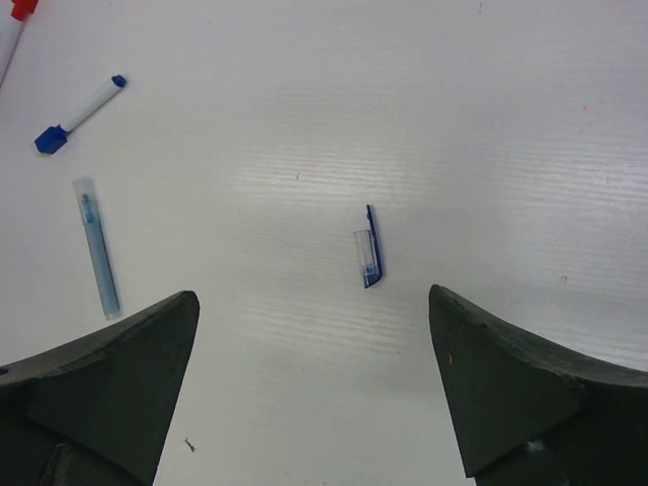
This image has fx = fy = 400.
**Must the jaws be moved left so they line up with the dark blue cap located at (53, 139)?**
Yes

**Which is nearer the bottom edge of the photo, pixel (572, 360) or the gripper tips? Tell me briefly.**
Pixel (572, 360) is nearer the bottom of the photo than the gripper tips.

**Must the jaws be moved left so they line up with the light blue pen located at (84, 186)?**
Yes

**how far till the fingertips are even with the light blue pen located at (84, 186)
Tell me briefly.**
6.8 inches along the approach axis.

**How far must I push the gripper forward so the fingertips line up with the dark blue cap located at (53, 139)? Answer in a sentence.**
It's 7.9 inches.

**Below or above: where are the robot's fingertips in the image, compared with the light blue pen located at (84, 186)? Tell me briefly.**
The robot's fingertips appear below the light blue pen located at (84, 186) in the image.

